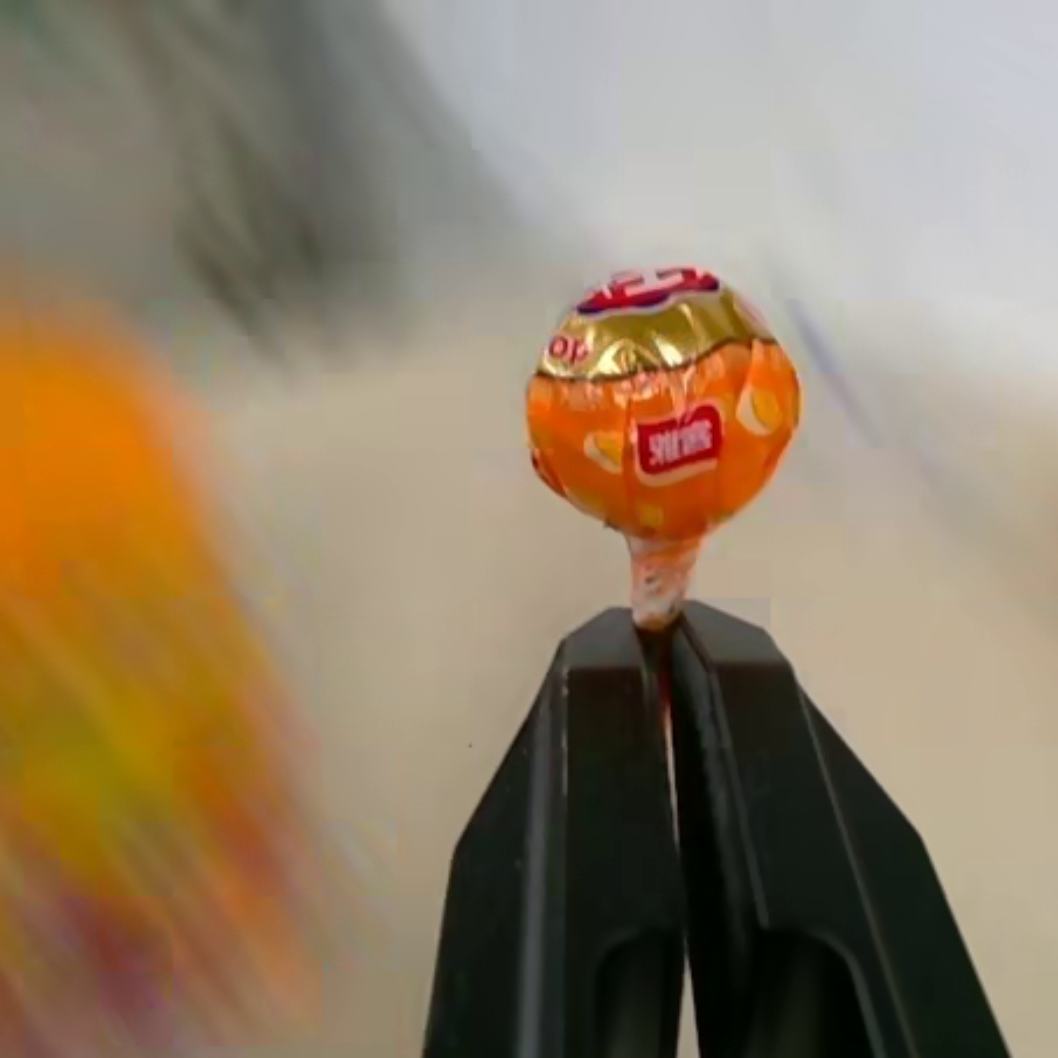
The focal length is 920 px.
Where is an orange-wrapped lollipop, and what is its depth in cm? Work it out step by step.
Position in the image: (662, 409)
Endpoints: (587, 513), (736, 295)
Span in pixels = √((736 - 587)² + (513 - 295)²) = 264 px
True span ≈ 2.6 cm
Distance from the camera = focal length × true span / span in pixels = 920 × 2.6 / 264 = 9.1 cm
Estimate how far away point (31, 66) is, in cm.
80.2
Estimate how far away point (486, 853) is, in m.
0.064
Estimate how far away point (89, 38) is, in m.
0.805
